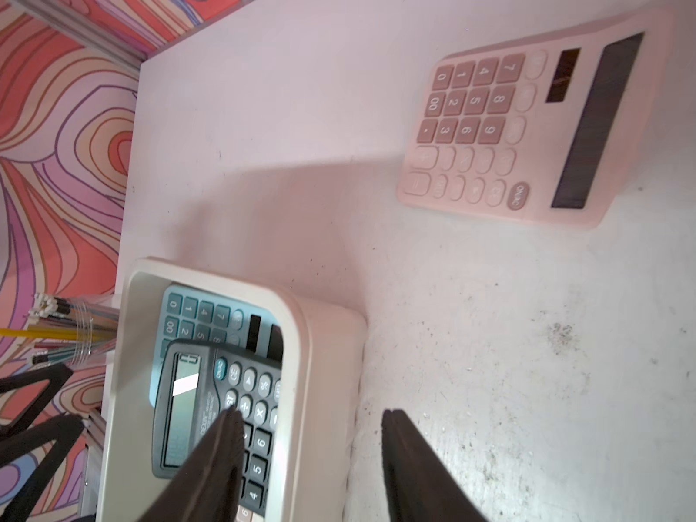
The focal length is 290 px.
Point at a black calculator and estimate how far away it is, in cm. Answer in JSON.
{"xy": [214, 376], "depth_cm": 25.1}
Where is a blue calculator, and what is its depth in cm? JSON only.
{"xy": [202, 316], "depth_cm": 28.5}
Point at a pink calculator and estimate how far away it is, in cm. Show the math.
Pixel: (533, 118)
Edge pixels: (516, 220), (546, 33)
Size in pixels = sqrt((546 - 516)**2 + (220 - 33)**2) = 189 px
Real size ~ 13.0 cm
Distance from the camera = focal length * real size / size in pixels = 290 * 13.0 / 189 = 19.9 cm
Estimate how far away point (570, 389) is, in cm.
20.4
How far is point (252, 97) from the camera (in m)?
0.415
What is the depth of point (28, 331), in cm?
35.2
